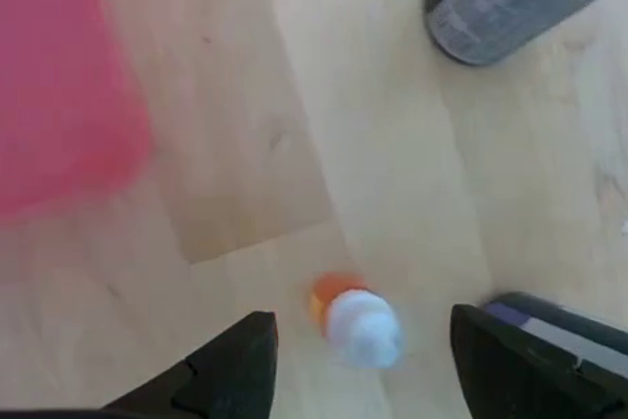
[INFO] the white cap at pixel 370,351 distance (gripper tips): 0.7 inches
